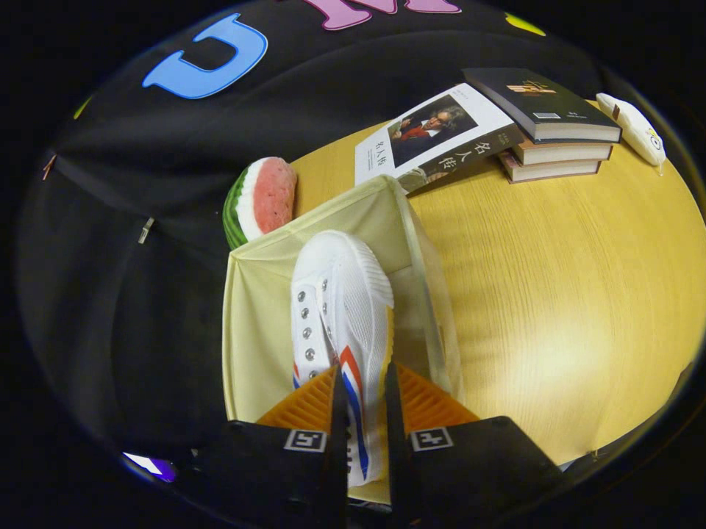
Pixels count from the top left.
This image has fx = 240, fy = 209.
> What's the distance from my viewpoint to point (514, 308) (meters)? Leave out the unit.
0.230
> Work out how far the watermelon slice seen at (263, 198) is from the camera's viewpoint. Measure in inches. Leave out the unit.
16.2
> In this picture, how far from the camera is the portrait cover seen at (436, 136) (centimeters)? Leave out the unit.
27.3
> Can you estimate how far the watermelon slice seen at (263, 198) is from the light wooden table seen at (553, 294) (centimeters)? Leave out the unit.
48.0
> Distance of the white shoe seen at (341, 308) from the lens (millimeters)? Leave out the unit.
139
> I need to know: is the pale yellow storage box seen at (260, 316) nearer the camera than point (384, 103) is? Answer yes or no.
Yes
